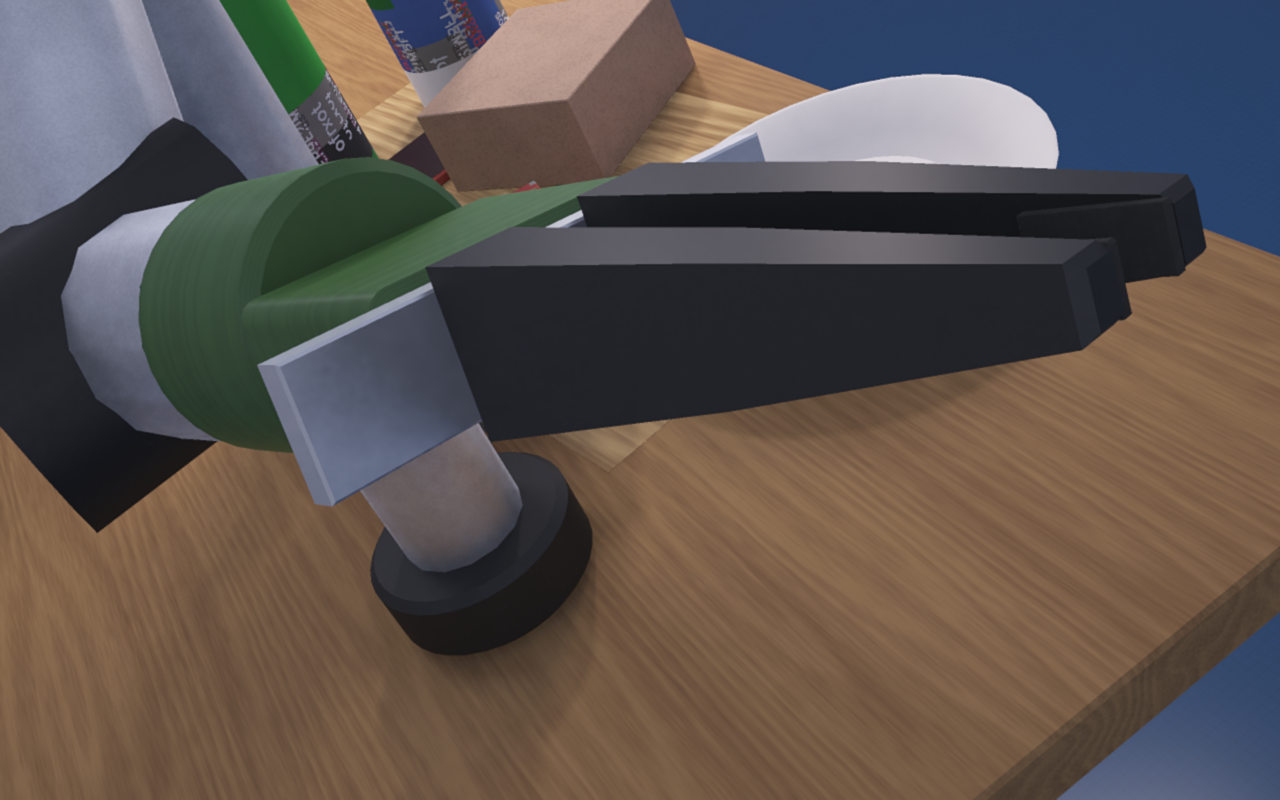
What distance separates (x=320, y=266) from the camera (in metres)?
0.26

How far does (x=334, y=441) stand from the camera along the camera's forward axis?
0.20 meters

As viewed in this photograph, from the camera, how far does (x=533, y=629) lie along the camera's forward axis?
1.978 feet

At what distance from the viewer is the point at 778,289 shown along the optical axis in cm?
17.1

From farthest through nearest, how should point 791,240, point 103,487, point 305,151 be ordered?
point 305,151, point 103,487, point 791,240

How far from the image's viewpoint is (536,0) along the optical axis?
117.3 cm

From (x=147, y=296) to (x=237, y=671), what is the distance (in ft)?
1.35

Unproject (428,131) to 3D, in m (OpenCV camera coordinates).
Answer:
(-0.138, -0.176, 0.924)

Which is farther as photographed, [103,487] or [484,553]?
[484,553]

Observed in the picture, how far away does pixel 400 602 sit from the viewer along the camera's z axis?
597 mm

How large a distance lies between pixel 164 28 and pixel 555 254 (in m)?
0.30

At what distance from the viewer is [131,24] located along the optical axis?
374 mm

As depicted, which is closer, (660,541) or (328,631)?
(660,541)

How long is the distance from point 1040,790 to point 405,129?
2.478 ft

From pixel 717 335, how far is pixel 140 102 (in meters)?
0.24

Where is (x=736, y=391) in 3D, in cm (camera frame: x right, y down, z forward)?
(1.2, -0.1, 18.2)

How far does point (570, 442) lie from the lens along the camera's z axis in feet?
2.27

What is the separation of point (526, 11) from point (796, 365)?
860 mm

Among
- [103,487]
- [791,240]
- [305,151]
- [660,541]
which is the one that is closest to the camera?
[791,240]

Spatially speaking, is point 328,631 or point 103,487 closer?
point 103,487

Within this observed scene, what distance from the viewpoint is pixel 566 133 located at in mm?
868

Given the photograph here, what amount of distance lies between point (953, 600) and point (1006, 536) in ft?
0.12

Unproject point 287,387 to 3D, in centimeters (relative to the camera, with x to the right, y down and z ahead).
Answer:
(-4.9, -0.2, 19.7)
